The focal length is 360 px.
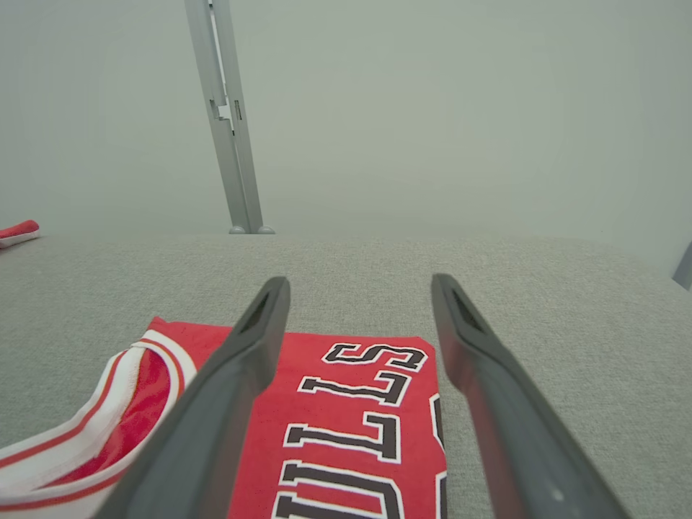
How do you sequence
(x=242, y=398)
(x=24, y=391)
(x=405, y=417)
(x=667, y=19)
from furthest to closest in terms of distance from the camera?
(x=667, y=19), (x=24, y=391), (x=405, y=417), (x=242, y=398)

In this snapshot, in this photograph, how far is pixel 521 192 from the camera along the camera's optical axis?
0.703 metres

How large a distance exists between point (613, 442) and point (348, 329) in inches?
7.45

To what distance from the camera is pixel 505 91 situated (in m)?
0.619

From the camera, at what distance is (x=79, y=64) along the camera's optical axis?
664 mm

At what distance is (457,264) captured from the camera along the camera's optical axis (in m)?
0.392

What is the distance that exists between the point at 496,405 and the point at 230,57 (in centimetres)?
73.4

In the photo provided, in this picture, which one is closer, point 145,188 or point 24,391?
point 24,391

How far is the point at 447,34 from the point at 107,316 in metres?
0.635

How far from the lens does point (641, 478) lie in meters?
0.194

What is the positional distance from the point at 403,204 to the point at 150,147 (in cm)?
54.2

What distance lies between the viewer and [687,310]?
32.1 cm

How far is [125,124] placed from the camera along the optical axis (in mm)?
718

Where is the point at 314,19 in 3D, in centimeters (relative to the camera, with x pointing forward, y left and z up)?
(59.7, 5.3, 40.8)

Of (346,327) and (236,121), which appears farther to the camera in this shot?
(236,121)

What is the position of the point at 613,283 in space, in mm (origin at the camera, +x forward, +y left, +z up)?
(364, -278, -25)

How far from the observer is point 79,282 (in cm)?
37.2

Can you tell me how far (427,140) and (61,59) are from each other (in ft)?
2.363

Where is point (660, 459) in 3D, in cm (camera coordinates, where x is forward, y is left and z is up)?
(20.2, -18.6, -11.8)

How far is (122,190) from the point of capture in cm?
79.6

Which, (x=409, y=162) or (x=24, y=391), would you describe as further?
(x=409, y=162)

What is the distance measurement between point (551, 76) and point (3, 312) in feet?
2.679

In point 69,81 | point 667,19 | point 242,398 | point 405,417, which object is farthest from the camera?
point 69,81
